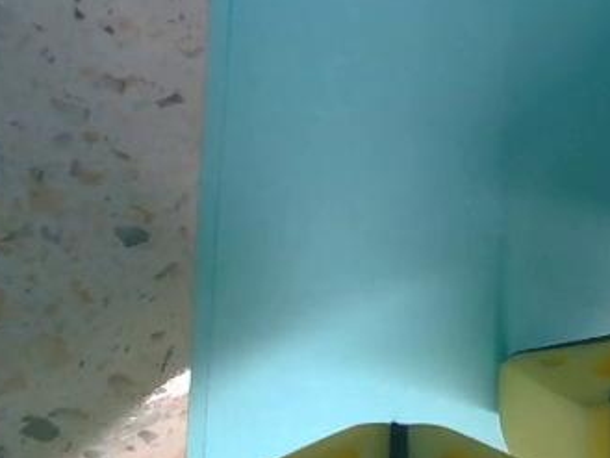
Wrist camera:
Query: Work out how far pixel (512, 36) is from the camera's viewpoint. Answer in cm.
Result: Roughly 11.3 cm.
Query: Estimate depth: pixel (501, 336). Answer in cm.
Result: Roughly 12.8 cm.
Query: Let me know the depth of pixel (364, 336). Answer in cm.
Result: Roughly 11.8 cm.
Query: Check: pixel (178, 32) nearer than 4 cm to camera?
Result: No.
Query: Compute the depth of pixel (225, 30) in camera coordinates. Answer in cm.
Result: Roughly 9.3 cm.
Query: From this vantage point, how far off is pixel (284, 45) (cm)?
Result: Roughly 9.8 cm.
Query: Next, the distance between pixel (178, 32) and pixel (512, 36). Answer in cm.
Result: Roughly 5.5 cm.
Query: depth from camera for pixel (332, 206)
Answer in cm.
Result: Roughly 10.9 cm.
